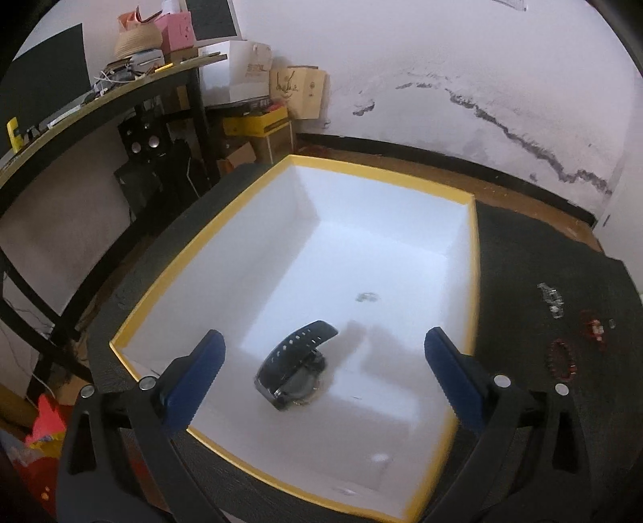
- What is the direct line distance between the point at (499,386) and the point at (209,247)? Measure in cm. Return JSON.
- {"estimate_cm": 24.3}
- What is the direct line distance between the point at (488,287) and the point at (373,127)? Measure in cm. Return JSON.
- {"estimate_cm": 141.7}
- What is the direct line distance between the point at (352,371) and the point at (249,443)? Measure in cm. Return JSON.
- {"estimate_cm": 12.6}
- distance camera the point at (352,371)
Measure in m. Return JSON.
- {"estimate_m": 0.226}
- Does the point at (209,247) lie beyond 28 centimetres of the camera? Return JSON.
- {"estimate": false}
